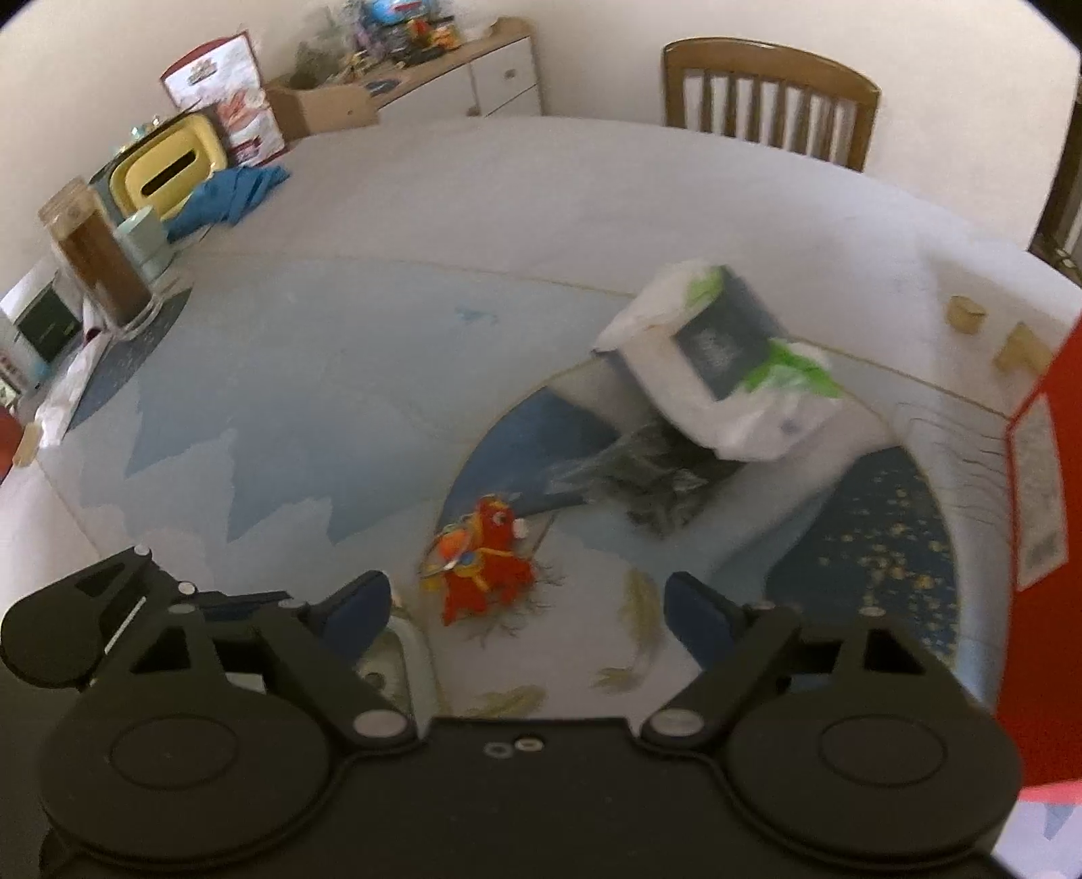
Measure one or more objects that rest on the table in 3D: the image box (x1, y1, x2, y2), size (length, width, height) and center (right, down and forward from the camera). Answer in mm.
red toy horse: [436, 495, 536, 625]; [45, 40, 16]; [-25, 48, 201] mm
white green plastic package: [594, 260, 842, 461]; [108, 57, 67]; [69, -29, 210] mm

